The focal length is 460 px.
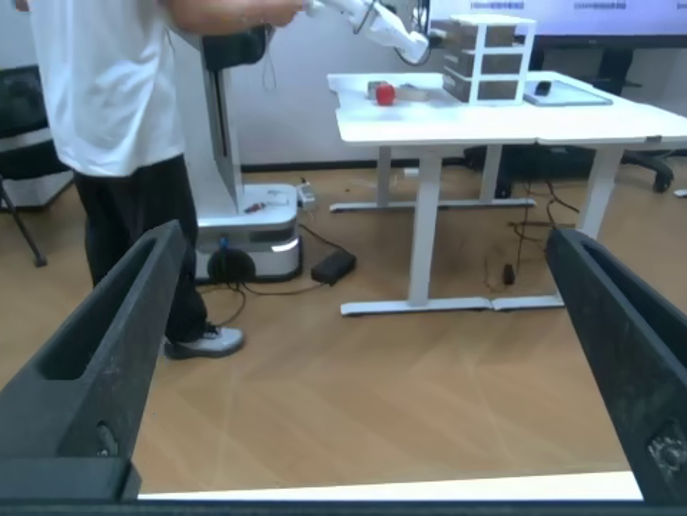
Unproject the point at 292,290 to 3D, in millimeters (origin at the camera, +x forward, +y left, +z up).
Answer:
(1944, 215, -136)

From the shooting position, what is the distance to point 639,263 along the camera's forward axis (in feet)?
7.049

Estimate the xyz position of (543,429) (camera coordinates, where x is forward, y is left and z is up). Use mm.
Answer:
(1349, -576, -495)

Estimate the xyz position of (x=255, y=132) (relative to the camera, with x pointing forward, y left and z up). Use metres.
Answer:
(3.082, 0.593, 0.840)

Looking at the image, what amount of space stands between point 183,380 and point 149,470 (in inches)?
12.99

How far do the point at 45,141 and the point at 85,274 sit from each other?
2.895 feet

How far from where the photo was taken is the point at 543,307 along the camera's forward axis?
1843mm

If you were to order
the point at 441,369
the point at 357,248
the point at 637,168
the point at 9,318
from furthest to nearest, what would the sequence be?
the point at 637,168 → the point at 357,248 → the point at 9,318 → the point at 441,369

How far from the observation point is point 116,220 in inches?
54.52

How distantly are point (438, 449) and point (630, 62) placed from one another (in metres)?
2.662

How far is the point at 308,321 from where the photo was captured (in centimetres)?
176.2

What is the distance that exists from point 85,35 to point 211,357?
1.029 meters

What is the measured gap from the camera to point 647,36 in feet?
8.493

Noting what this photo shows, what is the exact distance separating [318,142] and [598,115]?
190.3 cm

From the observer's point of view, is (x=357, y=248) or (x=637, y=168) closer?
(x=357, y=248)

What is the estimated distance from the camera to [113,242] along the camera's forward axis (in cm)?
141.7

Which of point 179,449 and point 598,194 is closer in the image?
point 179,449

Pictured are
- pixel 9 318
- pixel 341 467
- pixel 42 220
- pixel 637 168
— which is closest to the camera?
pixel 341 467

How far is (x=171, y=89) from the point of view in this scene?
3.620 ft

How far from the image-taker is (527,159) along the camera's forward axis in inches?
116.07

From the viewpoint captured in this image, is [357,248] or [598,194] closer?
[598,194]

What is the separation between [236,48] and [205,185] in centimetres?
52.8

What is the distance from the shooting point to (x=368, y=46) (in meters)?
2.854
